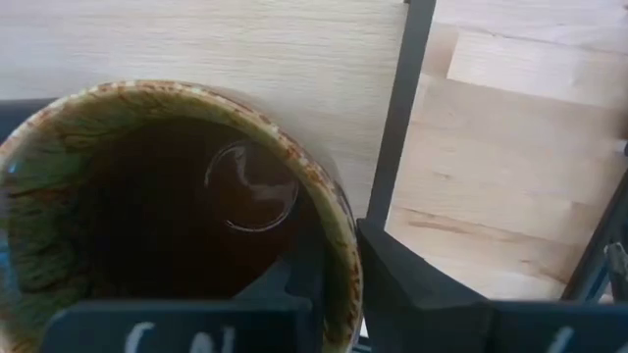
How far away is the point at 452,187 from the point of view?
34.2 centimetres

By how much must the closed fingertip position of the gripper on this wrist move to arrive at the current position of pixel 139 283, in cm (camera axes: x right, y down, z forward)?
(-7.8, 2.3, 1.3)

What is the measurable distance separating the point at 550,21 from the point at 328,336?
0.34m

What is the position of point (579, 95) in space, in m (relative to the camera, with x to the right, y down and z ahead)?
(0.250, -0.077, 0.300)

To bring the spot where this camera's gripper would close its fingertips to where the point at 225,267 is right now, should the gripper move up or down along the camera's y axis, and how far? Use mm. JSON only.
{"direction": "down", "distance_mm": 25}

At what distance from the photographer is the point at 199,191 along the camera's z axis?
167 millimetres

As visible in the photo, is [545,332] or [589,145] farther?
[589,145]

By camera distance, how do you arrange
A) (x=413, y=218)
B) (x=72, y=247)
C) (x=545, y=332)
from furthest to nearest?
(x=413, y=218)
(x=72, y=247)
(x=545, y=332)

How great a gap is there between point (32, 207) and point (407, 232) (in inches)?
13.26

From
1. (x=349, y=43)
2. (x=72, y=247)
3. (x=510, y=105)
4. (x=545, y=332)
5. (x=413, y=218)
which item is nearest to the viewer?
(x=545, y=332)

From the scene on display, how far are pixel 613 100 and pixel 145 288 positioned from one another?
40.4cm

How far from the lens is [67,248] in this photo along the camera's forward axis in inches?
3.95

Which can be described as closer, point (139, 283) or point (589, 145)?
point (139, 283)

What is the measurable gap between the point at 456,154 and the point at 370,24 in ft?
0.67

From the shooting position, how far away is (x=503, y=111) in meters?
0.31

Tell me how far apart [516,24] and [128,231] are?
34.7 cm

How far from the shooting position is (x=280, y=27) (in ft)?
0.59

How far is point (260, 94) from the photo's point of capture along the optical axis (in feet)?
0.64

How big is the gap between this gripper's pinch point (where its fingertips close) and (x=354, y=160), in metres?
0.09

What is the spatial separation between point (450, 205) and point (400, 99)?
0.23 m

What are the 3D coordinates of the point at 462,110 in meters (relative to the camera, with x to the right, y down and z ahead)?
(0.147, -0.066, 0.319)

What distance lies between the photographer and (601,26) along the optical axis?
282 mm

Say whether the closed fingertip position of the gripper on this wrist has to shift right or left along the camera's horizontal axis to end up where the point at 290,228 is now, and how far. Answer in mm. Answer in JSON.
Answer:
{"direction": "left", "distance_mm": 23}

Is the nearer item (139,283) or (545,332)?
(545,332)

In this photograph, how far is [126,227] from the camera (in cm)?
12.8

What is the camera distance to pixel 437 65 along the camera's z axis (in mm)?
310

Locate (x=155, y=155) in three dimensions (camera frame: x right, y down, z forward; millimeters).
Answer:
(-67, -9, 134)
